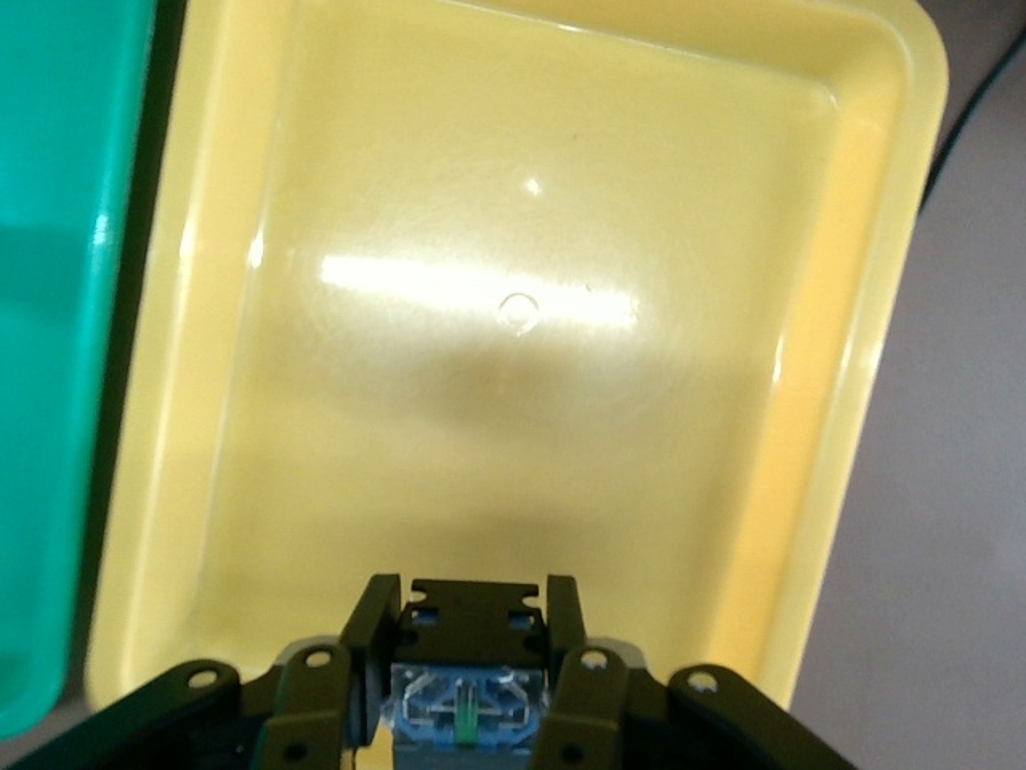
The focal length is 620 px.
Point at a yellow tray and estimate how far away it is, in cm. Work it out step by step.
Location: (521, 281)
Edge pixels: (138, 352), (879, 352)
Span in pixels = 879 − 138 = 741 px
Physical span ≈ 27.0 cm
Distance from the camera = focal length × physical span ÷ span in pixels = 620 × 27.0 ÷ 741 = 22.6 cm
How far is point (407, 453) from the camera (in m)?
0.252
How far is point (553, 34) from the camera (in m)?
0.240
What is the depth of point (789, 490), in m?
0.245
